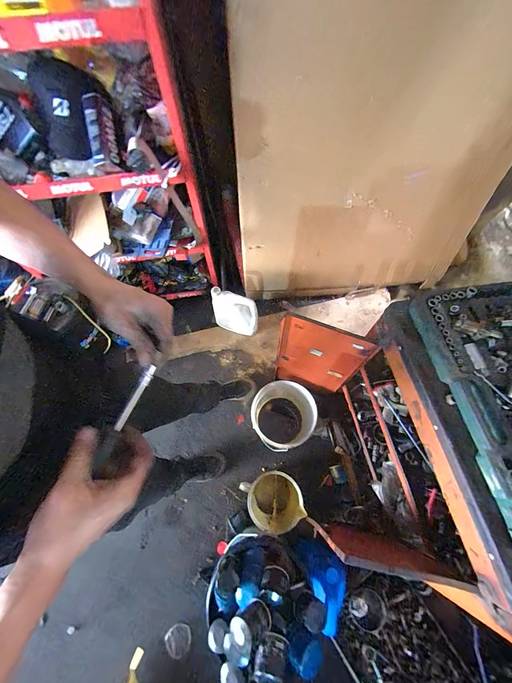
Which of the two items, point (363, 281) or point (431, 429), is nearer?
point (431, 429)

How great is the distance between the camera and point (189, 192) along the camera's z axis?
0.949 m

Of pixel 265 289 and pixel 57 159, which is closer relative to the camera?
pixel 57 159

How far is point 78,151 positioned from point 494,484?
4.398 feet

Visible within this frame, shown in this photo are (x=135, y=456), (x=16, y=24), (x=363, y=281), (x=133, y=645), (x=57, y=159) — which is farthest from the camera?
(x=363, y=281)

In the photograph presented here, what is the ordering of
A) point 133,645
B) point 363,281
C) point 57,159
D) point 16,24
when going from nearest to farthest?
point 16,24 < point 57,159 < point 133,645 < point 363,281

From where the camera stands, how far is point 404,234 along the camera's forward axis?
1357 mm

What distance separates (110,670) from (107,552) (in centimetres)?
36.5

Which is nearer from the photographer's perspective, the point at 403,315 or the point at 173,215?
the point at 403,315

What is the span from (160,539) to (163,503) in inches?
5.39

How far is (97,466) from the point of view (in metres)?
0.278

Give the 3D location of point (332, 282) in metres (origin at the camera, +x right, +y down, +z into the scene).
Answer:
(0.447, -0.343, 1.551)

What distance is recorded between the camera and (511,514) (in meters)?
0.437

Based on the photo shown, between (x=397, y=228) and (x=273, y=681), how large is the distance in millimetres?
1668

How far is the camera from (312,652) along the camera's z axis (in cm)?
66.3

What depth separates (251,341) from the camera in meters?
1.512

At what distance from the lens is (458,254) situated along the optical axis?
1704 millimetres

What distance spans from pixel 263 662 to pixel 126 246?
141.0 centimetres

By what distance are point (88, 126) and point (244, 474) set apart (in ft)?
4.650

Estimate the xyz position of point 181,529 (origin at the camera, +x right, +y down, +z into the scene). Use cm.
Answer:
(-33.4, 83.9, 117.9)

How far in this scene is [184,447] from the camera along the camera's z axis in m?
1.270

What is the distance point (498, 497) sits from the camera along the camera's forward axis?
451 mm

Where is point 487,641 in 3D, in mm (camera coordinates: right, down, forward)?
(856, 1105, 975)
